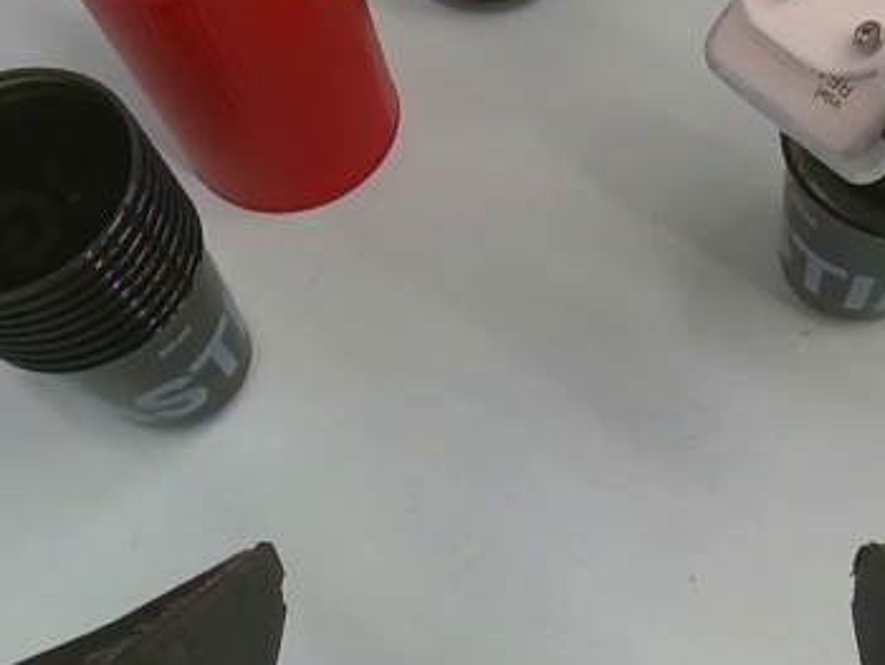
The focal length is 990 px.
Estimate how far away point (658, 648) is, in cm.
38.6
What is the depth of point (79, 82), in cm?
32.3
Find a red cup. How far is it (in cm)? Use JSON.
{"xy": [238, 16], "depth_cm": 36.0}
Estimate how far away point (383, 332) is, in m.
0.441
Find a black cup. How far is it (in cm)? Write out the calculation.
Location: (29, 211)
Edge pixels: (0, 355), (153, 148)
Apparent size = √((153 - 0)² + (355 - 148)²) = 257 px
Real size ≈ 8.6 cm
Distance from the camera = focal length · real size / apparent size = 990 · 8.6 / 257 = 33.1 cm
